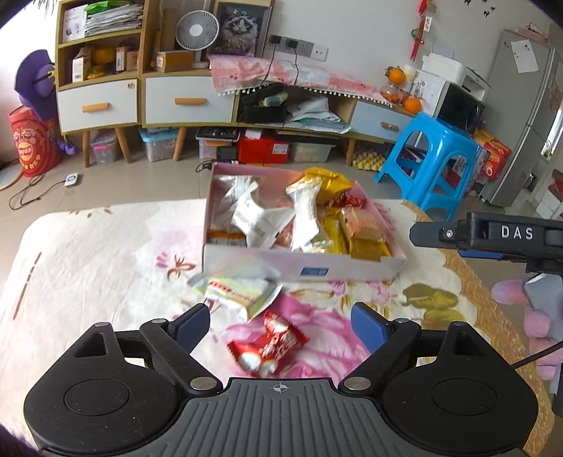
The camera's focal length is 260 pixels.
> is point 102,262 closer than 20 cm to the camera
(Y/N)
N
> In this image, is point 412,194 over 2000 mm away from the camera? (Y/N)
N
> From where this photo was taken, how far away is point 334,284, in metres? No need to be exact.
0.32 m
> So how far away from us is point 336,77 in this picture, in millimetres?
1004 mm
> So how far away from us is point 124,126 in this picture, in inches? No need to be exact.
33 in
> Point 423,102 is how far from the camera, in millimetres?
1172 mm
